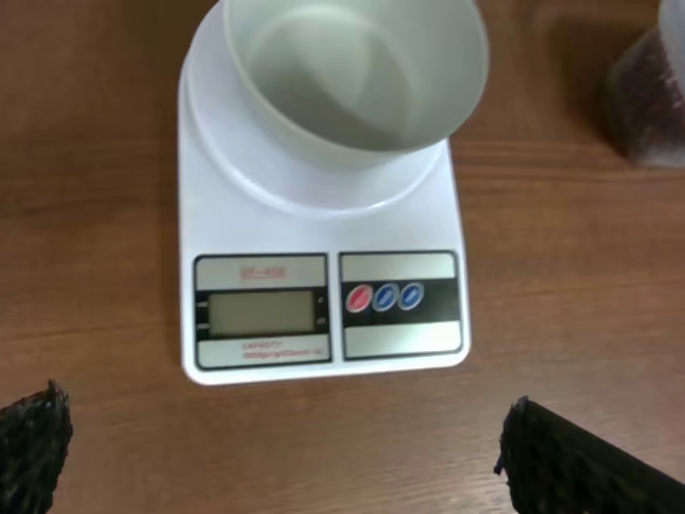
Question: if the hand moves 0.2 meters straight ahead, does it still fall short of the blue MODE button at (413, 293)
Return a boolean.
Answer: False

Question: Tell me the along-axis distance from the gripper's tips to the scale at (324, 283). Round it.
Answer: 0.14 meters from the fingertips.

Question: Does the extended centerline of the gripper come within 0.04 meters of the display at (244, 313)? Return a boolean.
Answer: False

